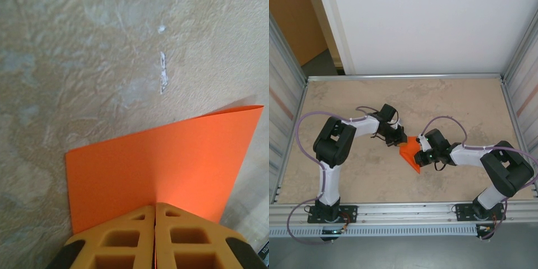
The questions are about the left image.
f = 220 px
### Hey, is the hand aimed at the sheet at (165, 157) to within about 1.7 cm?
No.

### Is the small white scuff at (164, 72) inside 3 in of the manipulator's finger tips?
Yes.

